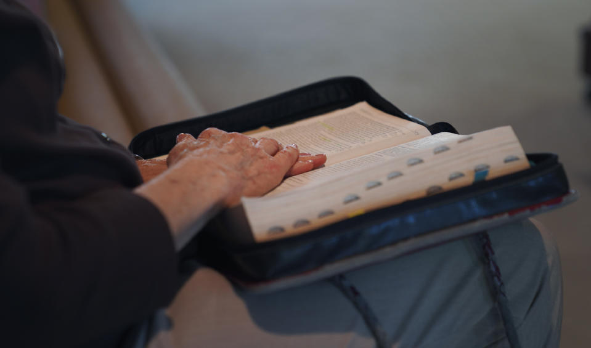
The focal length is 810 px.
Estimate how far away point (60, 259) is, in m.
0.513
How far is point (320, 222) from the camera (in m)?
0.592
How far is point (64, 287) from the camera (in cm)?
51.2
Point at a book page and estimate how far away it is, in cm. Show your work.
Location: (385, 183)
Opposite edges: (249, 223), (521, 146)
Size in pixels = sqrt((521 - 249)^2 + (223 - 146)^2) = 283 px
Real size: about 21.0 cm
Distance from the camera = focal length * real size / size in pixels = 810 * 21.0 / 283 = 60.1 cm
